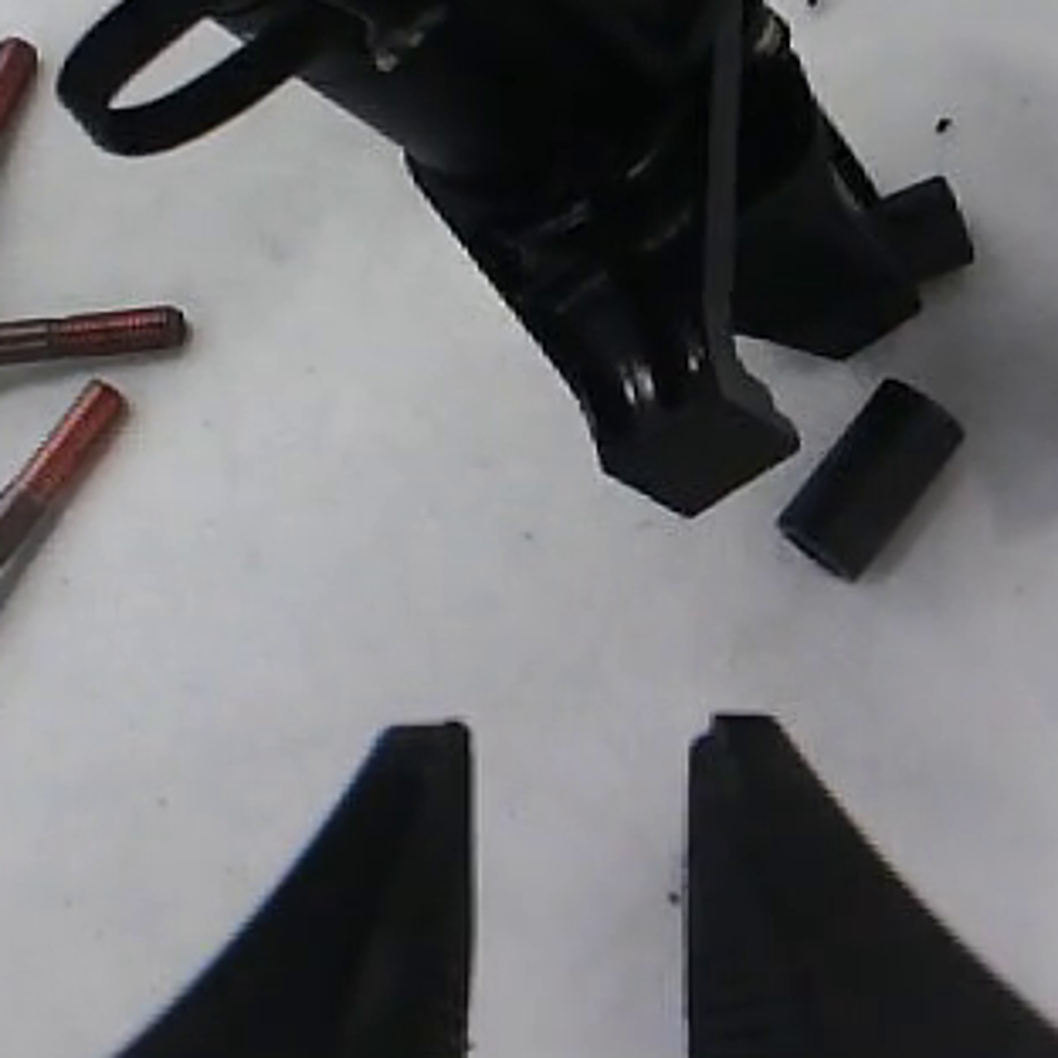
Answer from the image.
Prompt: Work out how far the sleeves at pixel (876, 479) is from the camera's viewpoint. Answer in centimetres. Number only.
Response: 29.3

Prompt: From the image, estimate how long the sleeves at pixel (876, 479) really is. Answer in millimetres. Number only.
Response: 36

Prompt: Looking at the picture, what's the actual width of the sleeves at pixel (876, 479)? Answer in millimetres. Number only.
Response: 18

